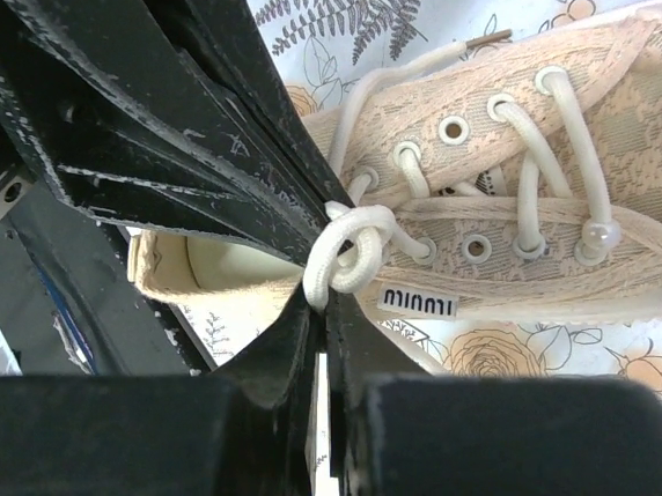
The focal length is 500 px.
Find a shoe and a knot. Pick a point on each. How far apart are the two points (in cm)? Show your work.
Shoe: pixel (626, 120), depth ≈ 15.2 cm
Knot: pixel (363, 224), depth ≈ 12.6 cm
Difference across the image ≈ 8.8 cm
Depth difference = 15.2 - 12.6 = 2.6 cm
Total distance = sqrt(difference across the image^2 + depth difference^2) = sqrt(8.8^2 + 2.6^2) = 9.2 cm
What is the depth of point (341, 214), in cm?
13.0
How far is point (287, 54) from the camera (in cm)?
24.7
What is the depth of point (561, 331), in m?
0.189
